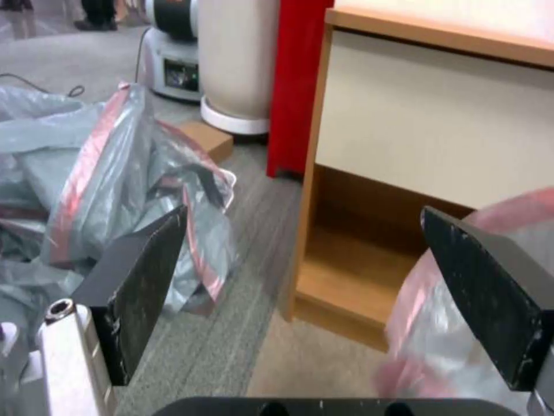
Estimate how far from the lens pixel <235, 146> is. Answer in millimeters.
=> Looks like 1154 mm.
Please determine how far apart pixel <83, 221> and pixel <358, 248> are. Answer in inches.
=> Looks like 21.7 in.
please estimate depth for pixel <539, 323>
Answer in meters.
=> Depth: 0.072 m.
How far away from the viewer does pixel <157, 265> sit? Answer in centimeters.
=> Looks like 10.0 cm.
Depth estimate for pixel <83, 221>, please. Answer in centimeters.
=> 45.6 cm from the camera.
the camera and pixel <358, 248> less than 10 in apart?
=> no
